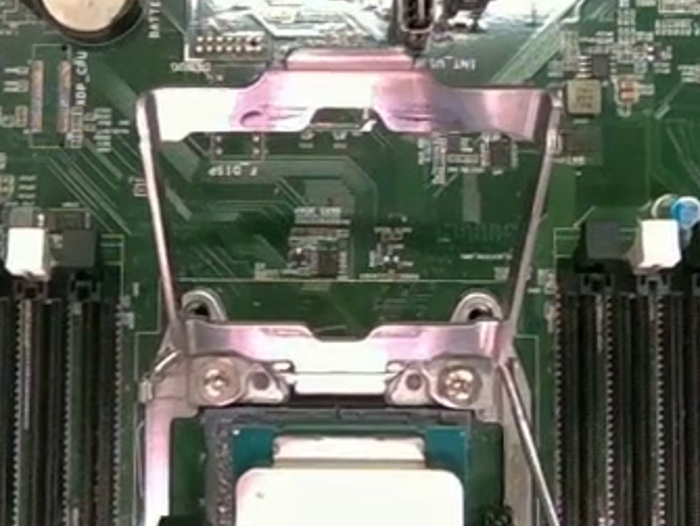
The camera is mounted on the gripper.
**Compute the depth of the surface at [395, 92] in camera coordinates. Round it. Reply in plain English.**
The surface at [395, 92] lies at roughly 7 inches from the camera.

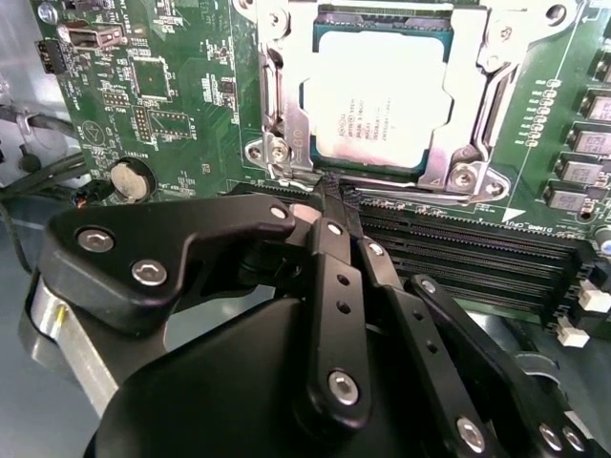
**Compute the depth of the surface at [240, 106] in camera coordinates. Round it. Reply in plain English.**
The surface at [240, 106] lies at roughly 6 inches from the camera.

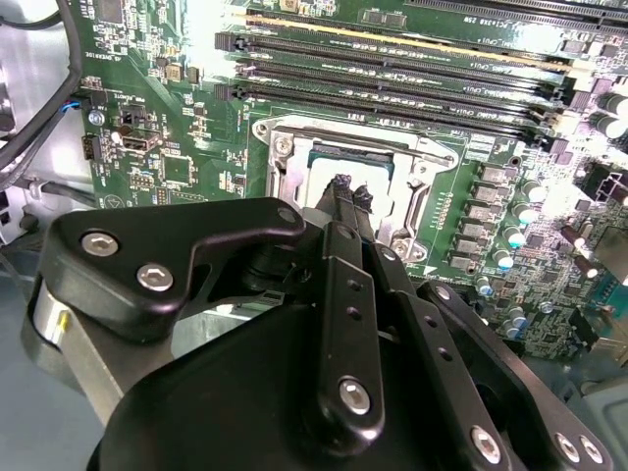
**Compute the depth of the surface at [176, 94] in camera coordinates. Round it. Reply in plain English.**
The surface at [176, 94] lies at roughly 8 inches from the camera.

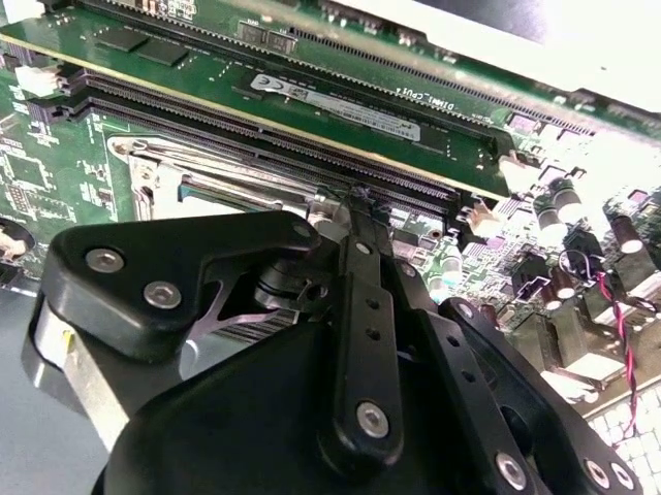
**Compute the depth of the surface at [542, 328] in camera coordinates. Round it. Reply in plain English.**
The surface at [542, 328] lies at roughly 7 inches from the camera.

